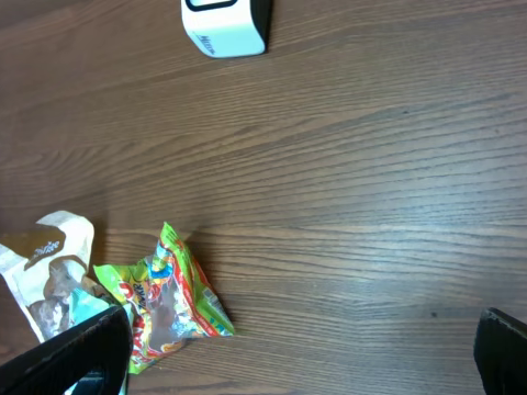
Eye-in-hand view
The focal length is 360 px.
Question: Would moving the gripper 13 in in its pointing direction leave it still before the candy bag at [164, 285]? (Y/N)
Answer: N

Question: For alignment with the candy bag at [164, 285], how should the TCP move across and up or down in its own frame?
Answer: 5.7 in left, 6.7 in down

